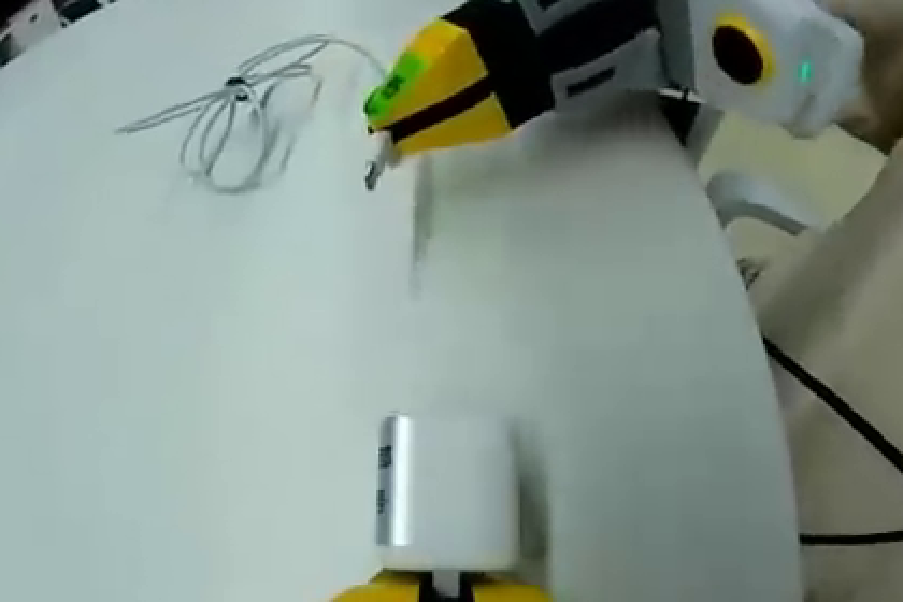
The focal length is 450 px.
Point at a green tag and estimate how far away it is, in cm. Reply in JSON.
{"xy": [409, 65], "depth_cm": 13.4}
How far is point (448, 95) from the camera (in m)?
0.139
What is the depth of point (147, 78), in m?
0.271
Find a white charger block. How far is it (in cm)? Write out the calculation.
Location: (448, 467)
Edge pixels: (379, 493), (517, 493)
Size in pixels = 517 − 379 = 138 px
True size ≈ 3.1 cm
Depth = focal length × true size ÷ size in pixels = 450 × 3.1 ÷ 138 = 10.1 cm
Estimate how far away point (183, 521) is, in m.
0.135
